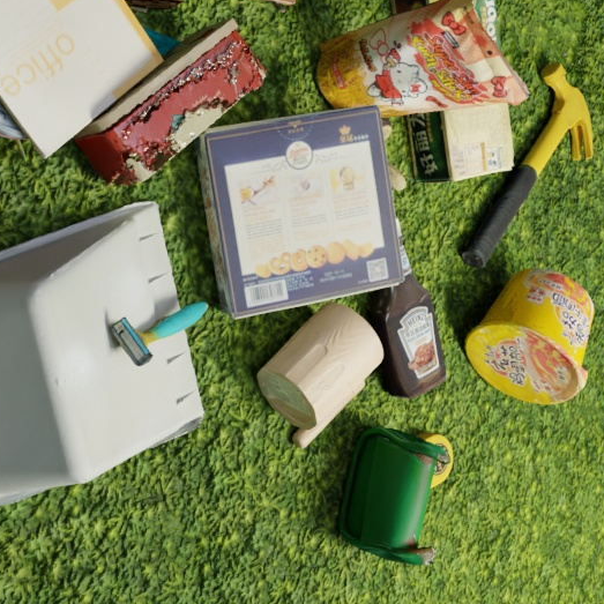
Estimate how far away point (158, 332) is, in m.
0.926
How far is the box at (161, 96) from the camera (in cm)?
94.5
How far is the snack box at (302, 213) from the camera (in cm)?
103.4
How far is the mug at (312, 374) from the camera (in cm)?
107.3
